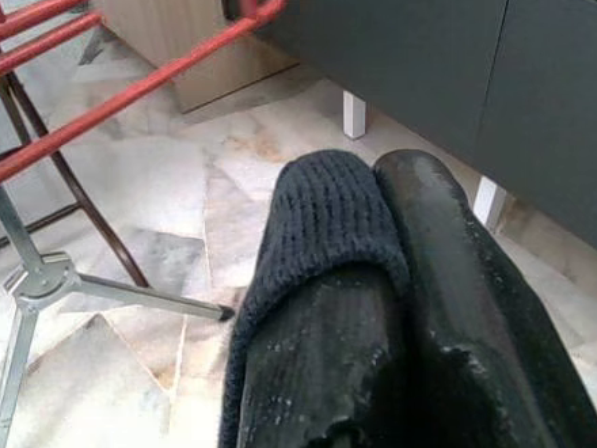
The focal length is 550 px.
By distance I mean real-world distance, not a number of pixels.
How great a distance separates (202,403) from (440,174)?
83.3cm

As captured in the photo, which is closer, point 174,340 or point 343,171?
point 343,171

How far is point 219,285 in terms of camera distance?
0.995m

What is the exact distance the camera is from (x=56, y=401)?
2.856ft

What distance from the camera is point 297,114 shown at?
1322 millimetres

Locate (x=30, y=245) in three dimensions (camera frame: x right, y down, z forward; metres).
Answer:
(-0.323, 0.025, 0.667)

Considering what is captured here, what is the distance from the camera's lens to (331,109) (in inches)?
52.11

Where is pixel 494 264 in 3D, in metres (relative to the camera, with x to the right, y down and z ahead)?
(0.024, 0.005, 0.066)

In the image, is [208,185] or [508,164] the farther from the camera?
[208,185]

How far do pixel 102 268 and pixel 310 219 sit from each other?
1048 mm

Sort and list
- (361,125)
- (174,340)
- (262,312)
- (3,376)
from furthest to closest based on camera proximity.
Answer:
1. (361,125)
2. (174,340)
3. (3,376)
4. (262,312)

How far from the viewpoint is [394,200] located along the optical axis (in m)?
0.077

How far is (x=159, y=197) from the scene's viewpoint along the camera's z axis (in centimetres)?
116.7

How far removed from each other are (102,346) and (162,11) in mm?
719

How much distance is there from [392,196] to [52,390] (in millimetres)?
939

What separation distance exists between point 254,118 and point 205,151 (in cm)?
15.4

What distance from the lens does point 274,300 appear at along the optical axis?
0.206 feet

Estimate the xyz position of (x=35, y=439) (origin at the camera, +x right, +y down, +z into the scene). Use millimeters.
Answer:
(-391, 320, 834)

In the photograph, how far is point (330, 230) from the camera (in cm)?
6.6

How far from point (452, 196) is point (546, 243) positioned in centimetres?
100.5

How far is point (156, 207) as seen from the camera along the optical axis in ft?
3.756

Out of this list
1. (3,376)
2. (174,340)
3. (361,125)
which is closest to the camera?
(3,376)

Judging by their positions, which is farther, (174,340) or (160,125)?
(160,125)
